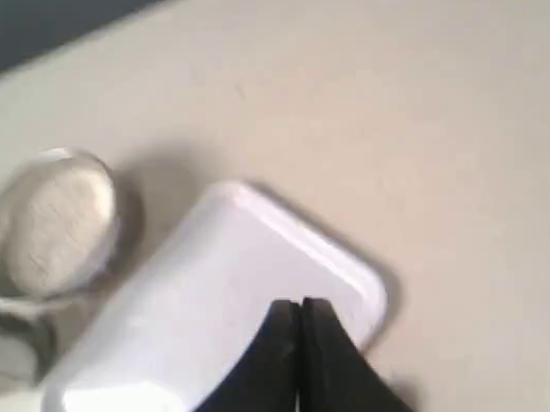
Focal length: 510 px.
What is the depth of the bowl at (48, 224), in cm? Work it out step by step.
Real size ≈ 13.6 cm
Edges: (49, 150), (49, 297)
Size in pixels = 297 - 150 = 147 px
Depth = focal length × real size / size in pixels = 510 × 13.6 / 147 = 47.2 cm
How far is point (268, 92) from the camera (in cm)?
51.6
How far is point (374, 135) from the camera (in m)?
0.454
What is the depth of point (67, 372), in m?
0.450
